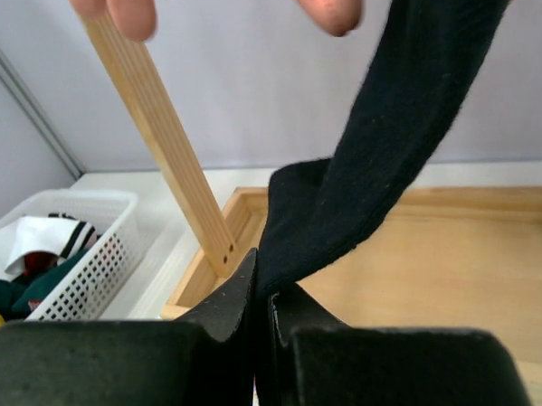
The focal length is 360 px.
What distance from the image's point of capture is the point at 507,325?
33.9 cm

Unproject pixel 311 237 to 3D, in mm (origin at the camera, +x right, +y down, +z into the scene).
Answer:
(11, 9, 92)

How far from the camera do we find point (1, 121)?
78.4 cm

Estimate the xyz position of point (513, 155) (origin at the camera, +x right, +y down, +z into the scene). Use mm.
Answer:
(373, -74, 540)

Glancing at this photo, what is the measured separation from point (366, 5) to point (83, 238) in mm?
517

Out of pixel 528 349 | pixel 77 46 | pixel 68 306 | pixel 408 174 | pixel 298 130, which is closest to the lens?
pixel 408 174

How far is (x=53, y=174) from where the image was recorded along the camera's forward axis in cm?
89.1

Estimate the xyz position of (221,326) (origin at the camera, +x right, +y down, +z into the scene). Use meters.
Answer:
(-0.010, 0.025, 0.072)

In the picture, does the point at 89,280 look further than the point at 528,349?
Yes

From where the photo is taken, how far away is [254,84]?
2.012 ft

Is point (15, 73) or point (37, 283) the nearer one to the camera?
point (37, 283)

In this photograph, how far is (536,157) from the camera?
1.730 ft

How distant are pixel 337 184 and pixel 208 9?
56.1cm

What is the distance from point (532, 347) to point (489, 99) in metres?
0.344

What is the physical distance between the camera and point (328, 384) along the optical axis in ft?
0.101

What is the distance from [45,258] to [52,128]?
48.6cm

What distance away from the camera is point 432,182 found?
534 millimetres

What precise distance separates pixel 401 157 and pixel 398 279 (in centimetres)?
36.7

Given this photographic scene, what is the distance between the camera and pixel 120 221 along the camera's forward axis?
484mm

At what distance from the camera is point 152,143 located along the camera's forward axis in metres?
0.358

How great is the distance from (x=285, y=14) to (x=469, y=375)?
1.872ft

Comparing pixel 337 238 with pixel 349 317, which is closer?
pixel 337 238

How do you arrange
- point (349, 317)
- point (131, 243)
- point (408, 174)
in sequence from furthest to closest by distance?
point (131, 243), point (349, 317), point (408, 174)
